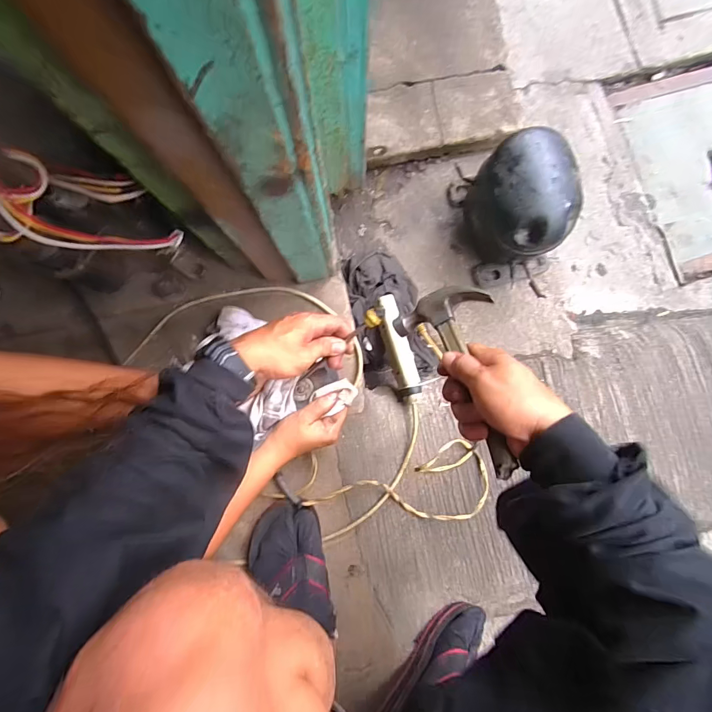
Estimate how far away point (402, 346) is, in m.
0.589
